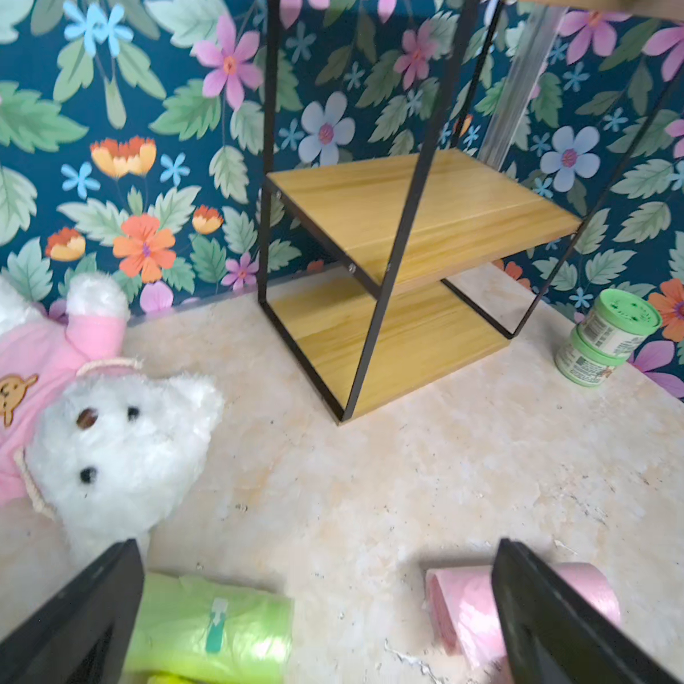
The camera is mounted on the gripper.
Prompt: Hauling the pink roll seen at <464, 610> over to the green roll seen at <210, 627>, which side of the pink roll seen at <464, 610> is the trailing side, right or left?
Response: right

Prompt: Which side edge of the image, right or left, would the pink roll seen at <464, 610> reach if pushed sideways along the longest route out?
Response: left

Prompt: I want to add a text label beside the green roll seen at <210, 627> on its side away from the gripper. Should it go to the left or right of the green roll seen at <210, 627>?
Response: left

